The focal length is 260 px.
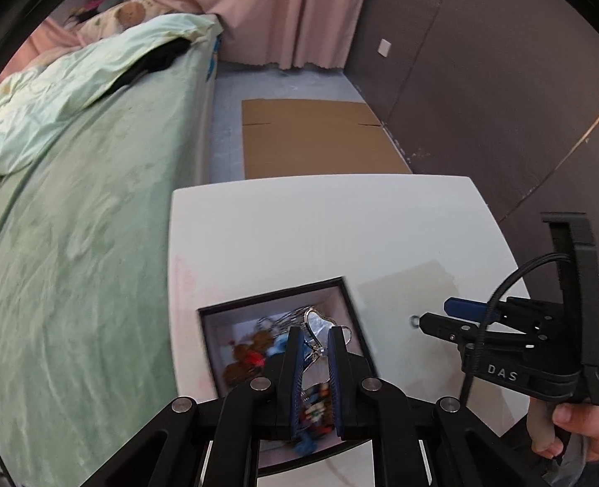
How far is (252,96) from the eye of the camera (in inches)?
46.67

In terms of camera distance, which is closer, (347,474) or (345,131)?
(347,474)

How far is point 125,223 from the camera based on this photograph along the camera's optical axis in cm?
24.4

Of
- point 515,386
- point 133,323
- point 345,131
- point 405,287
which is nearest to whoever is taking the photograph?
point 515,386

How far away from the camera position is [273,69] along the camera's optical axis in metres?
1.390

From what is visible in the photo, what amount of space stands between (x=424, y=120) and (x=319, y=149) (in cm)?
45.4

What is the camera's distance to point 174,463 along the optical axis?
0.039 m

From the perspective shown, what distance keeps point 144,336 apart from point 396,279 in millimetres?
251

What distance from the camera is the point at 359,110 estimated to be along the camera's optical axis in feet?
4.007

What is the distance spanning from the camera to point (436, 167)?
85.9 cm

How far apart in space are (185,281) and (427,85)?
1.071 meters

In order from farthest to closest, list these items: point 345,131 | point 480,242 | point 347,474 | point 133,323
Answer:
point 345,131 → point 480,242 → point 133,323 → point 347,474

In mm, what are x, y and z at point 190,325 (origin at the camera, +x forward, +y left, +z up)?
(200, 95, -69)

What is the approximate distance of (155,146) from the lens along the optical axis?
1.038 ft

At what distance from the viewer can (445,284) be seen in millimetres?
251

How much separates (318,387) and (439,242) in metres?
0.226

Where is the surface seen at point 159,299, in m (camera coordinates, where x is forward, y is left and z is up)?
(0.213, 0.133, -0.050)

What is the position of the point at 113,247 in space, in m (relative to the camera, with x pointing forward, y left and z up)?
(0.229, 0.204, 0.001)

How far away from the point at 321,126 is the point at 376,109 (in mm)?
366

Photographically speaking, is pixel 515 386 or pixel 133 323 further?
pixel 133 323

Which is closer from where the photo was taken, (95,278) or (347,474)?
(347,474)

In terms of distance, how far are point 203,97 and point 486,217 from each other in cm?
72.6

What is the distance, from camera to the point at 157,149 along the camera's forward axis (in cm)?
31.4
